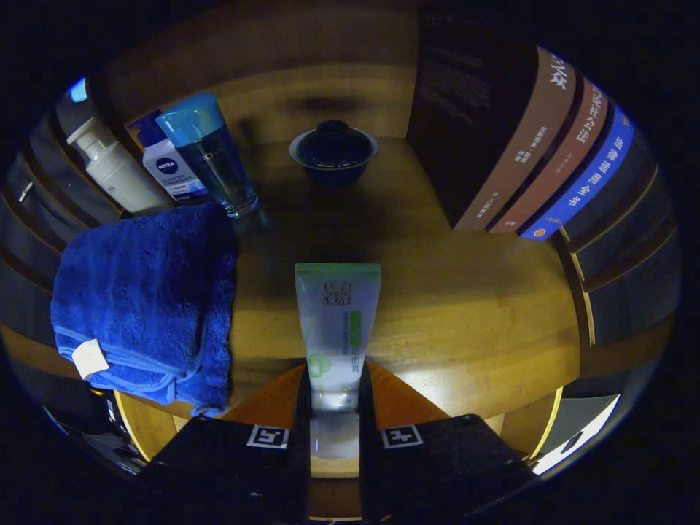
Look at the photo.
Q1. Judging from the image, how far is the wooden countertop at (x=472, y=328) from the folded blue towel at (x=147, y=299) in cm? No need to be exact. Use a full sentence.
A1. As the crow flies, the wooden countertop at (x=472, y=328) to the folded blue towel at (x=147, y=299) is 23 centimeters.

Q2. How much farther away does the dark lidded bowl at (x=333, y=153) sit than the folded blue towel at (x=147, y=299) in cm? No need to be exact. Use a full sentence.
A2. Measured from the camera, the dark lidded bowl at (x=333, y=153) sits behind the folded blue towel at (x=147, y=299) by 7 centimeters.

Q3. Which object has the greater depth, the blue cap at (x=192, y=118) or the wooden countertop at (x=472, y=328)? Use a full sentence.
A3. Between the blue cap at (x=192, y=118) and the wooden countertop at (x=472, y=328), the one lying at greater depth is the wooden countertop.

Q4. Is the spot at (x=205, y=219) or is the spot at (x=326, y=211) the farther one from the camera? Use a full sentence.
A4. Ranking the spot at (x=205, y=219) and the spot at (x=326, y=211) by depth, the farther comes out as the spot at (x=326, y=211).

Q5. How far is the spot at (x=450, y=111) beyond the spot at (x=165, y=355) as seen from the camera in cm? No need to be exact. Use a full sentence.
A5. Along the optical axis, the spot at (x=450, y=111) is offset behind the spot at (x=165, y=355) by 4 centimeters.

